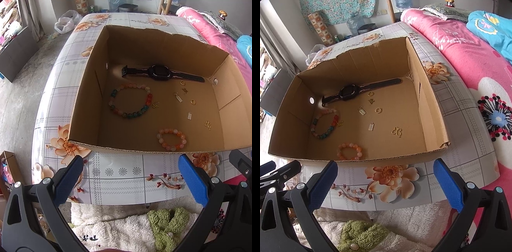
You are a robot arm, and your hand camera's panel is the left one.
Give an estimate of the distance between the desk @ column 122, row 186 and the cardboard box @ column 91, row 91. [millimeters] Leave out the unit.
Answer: 166
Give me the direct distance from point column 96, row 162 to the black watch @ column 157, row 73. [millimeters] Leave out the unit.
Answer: 229
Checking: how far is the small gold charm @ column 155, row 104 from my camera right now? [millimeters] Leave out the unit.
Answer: 238
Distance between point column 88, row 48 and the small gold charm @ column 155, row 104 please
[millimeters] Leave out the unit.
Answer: 265
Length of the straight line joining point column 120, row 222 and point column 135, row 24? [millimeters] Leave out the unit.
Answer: 659
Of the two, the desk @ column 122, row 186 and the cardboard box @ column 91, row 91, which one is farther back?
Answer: desk
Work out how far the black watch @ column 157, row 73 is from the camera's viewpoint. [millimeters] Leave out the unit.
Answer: 247
